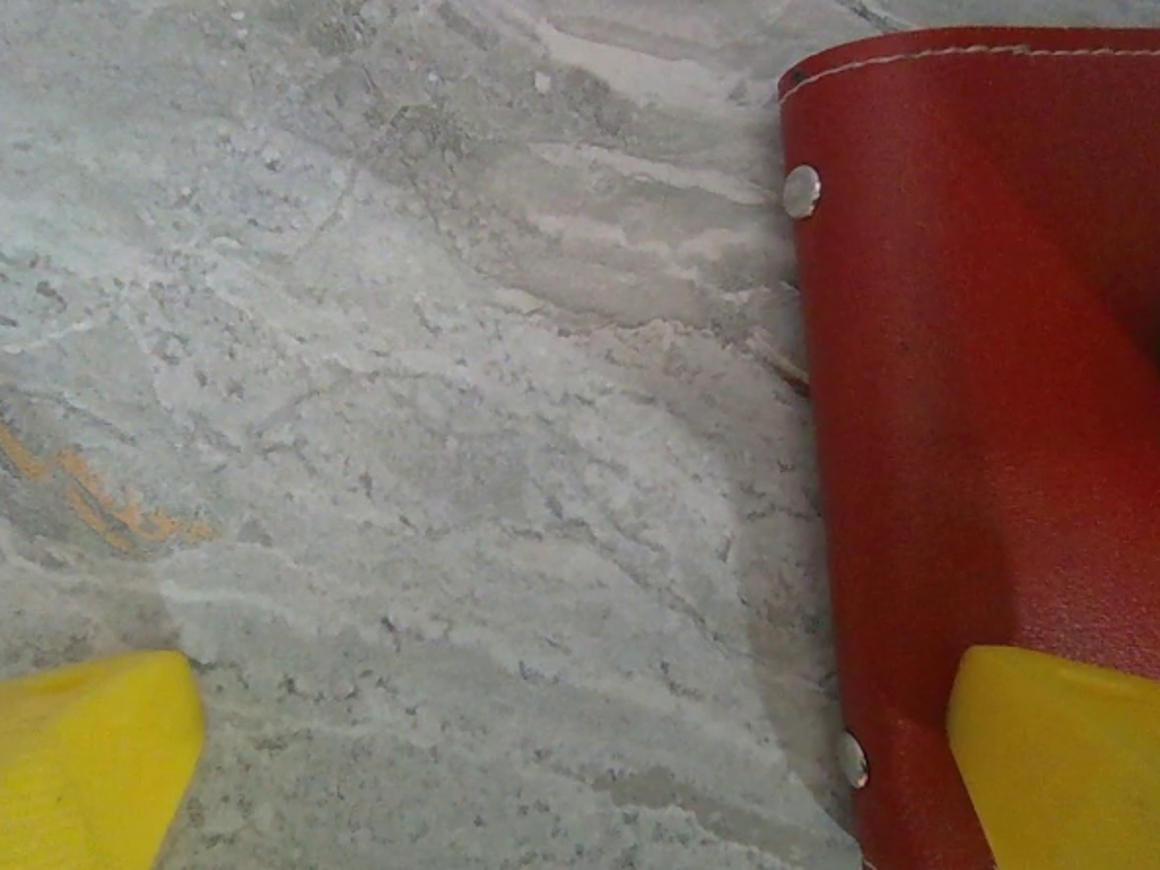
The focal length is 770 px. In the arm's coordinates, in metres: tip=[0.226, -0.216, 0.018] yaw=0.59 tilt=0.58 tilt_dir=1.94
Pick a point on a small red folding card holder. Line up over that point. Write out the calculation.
Small red folding card holder: pixel (988, 238)
Where the gripper would land: (564, 678)
Error right in the picture ≈ 0.048 m
Error up in the picture ≈ 0.053 m
Picture right, in the arm's axes = (cos(yaw), sin(yaw)) = (cos(0.59), sin(0.59)) = (0.831, 0.556)
Picture up, in the arm's axes = (-sin(yaw), cos(yaw)) = (-0.556, 0.831)
Move = error right × picture right + error up × picture up = 0.048 × (0.831, 0.556) + 0.053 × (-0.556, 0.831) = (0.010, 0.071) m
Goal = tip + move = (0.226, -0.216) + (0.010, 0.071) = (0.236, -0.145) m
Length of the move = √(0.010² + 0.071²) = 0.072 m
Lined up to begin with (within 0.02 m)? 0.072 ≥ 0.02, so no
